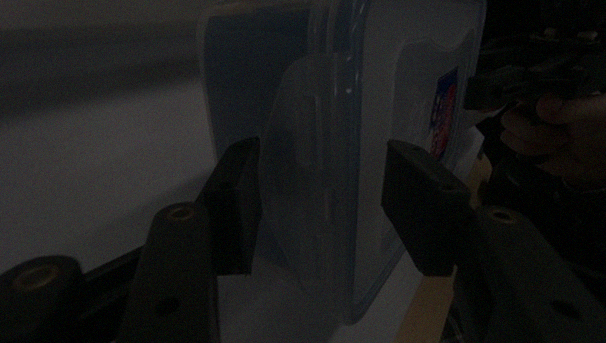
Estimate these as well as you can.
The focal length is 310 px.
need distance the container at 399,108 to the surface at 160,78 155 mm.
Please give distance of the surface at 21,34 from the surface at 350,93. 174 mm.
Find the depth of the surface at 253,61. 121 mm.
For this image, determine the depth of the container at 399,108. 150 mm.
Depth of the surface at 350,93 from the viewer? 97 mm.
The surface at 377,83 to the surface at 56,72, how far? 172 mm.
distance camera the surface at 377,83 115 mm.
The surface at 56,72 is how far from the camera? 168 mm.
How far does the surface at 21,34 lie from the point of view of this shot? 157 mm.
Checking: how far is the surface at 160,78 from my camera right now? 205 mm.
